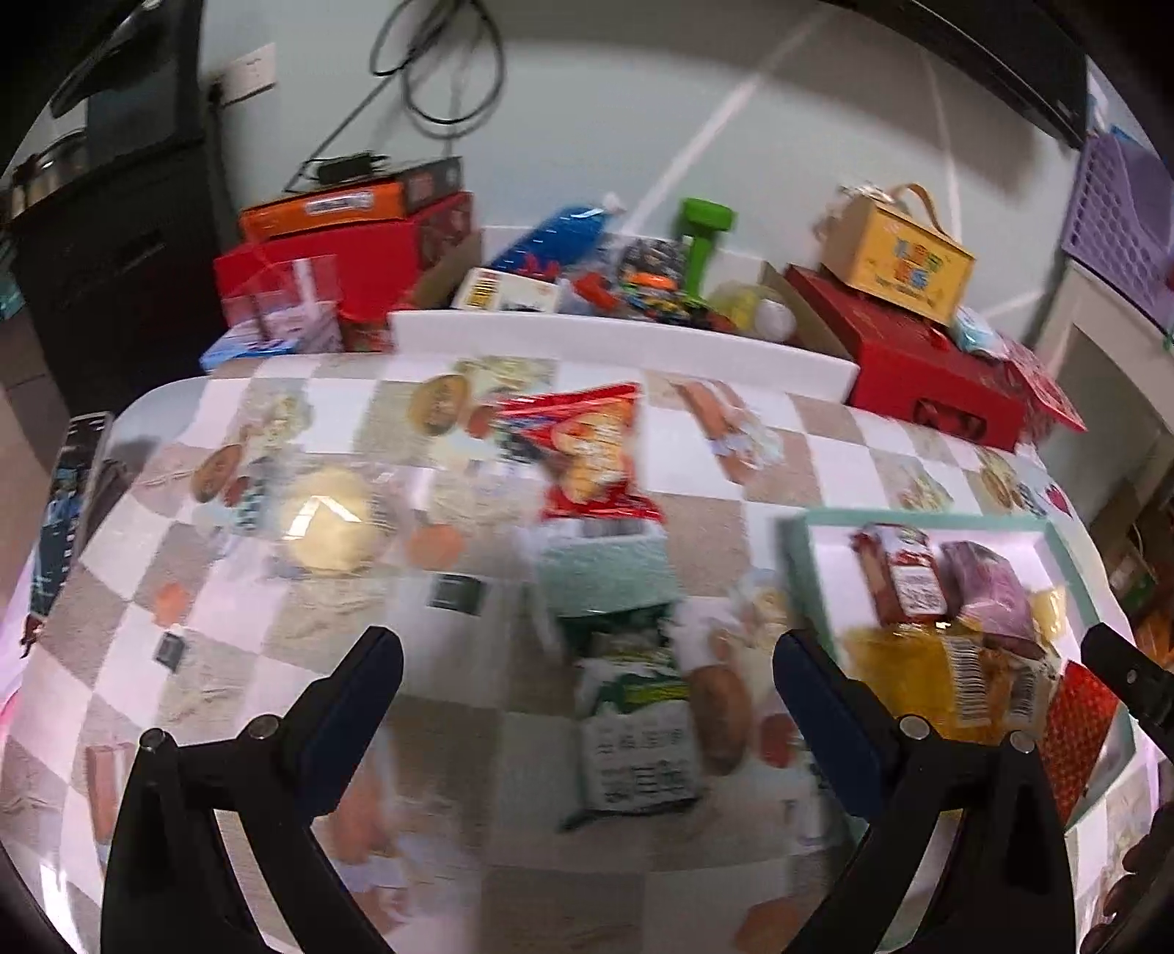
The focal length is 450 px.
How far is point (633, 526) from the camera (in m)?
0.21
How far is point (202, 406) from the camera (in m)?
0.27
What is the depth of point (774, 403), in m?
0.32
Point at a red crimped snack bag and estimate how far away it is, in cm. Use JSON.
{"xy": [585, 432], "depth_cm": 21.3}
